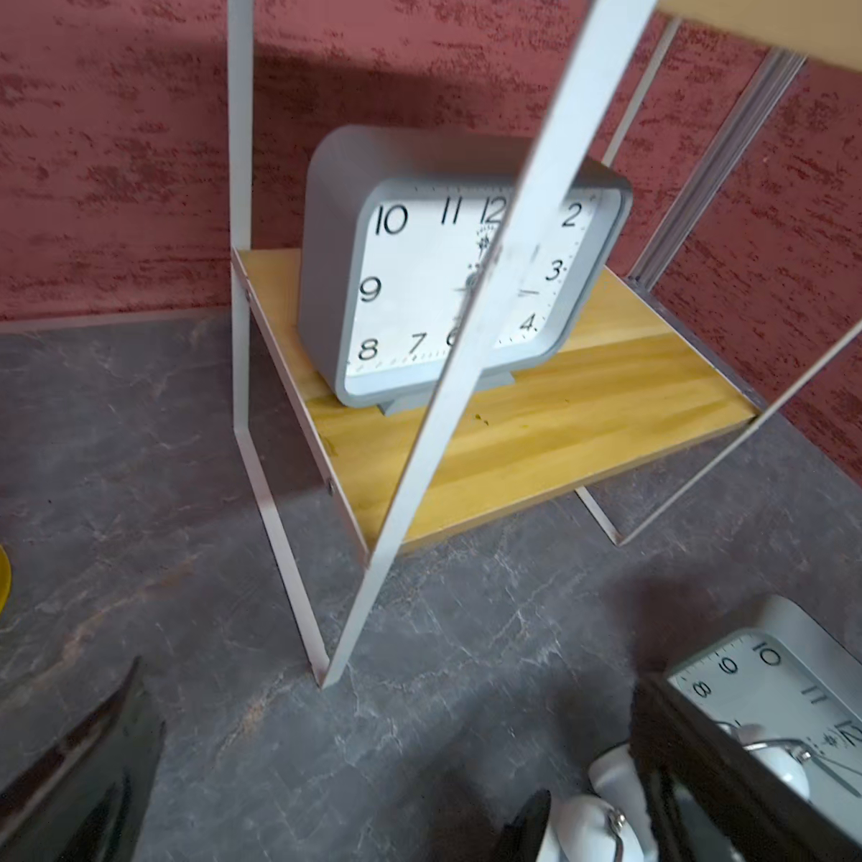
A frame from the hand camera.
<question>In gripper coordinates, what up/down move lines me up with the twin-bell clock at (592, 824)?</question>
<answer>Down 14.4 centimeters</answer>
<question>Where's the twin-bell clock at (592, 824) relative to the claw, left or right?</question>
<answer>Right</answer>
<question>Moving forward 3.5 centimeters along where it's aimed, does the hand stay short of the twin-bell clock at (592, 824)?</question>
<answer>Yep</answer>
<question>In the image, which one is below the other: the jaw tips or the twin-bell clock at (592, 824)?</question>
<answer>The twin-bell clock at (592, 824)</answer>
